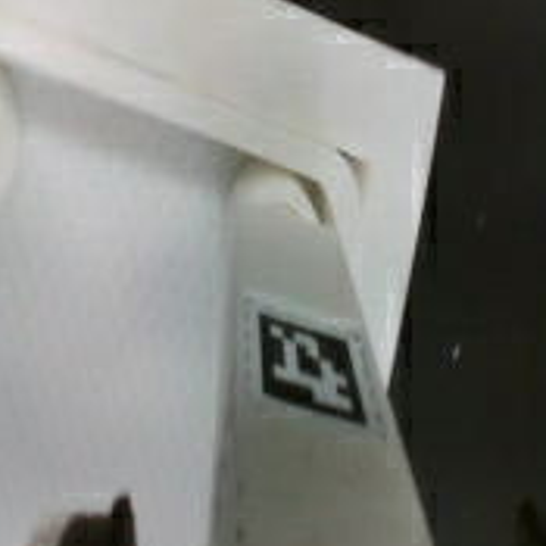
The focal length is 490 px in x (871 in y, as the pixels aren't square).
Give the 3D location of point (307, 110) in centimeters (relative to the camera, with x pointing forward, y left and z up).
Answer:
(15.6, -1.1, 2.9)

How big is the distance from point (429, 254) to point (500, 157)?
3.6 cm

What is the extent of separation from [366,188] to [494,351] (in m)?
0.09

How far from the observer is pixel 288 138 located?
15.7cm

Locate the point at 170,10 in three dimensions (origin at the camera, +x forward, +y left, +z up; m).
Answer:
(0.147, 0.030, 0.043)

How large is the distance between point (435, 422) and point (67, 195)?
0.16m

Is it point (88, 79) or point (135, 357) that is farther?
point (135, 357)

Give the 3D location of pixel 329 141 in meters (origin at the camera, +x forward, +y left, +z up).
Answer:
(0.158, -0.018, 0.024)

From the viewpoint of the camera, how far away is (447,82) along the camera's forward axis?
0.19 metres

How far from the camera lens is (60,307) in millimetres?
183

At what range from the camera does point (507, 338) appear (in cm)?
21.1

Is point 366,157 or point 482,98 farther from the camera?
point 482,98

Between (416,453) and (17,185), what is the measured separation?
0.17m

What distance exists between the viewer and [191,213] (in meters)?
0.18

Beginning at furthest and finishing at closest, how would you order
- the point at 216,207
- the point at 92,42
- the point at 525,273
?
the point at 525,273 > the point at 216,207 > the point at 92,42

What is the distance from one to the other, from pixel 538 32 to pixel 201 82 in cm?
13.4

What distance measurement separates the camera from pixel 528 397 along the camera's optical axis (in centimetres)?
21.8

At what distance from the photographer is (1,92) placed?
0.504 ft

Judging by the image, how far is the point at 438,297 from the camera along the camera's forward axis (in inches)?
8.03

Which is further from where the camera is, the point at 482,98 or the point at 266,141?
the point at 482,98

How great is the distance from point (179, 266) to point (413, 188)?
8.6cm

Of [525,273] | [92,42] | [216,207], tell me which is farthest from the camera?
[525,273]

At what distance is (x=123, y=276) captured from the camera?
0.18 metres
